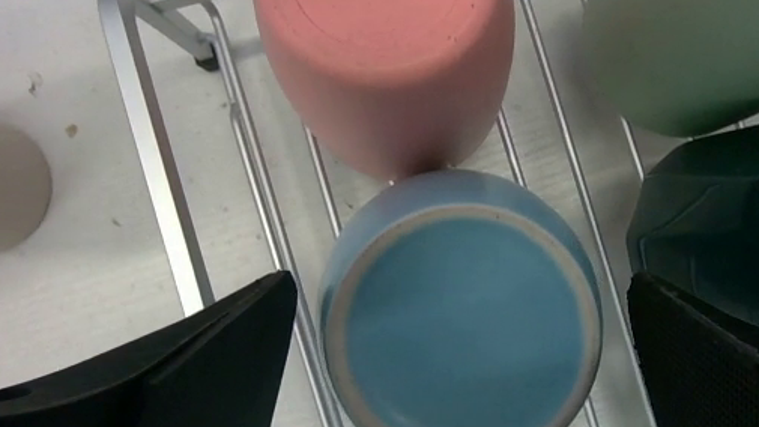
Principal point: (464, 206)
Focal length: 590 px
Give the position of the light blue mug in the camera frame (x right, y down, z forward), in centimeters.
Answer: (-0.1, 1.8, 12.4)
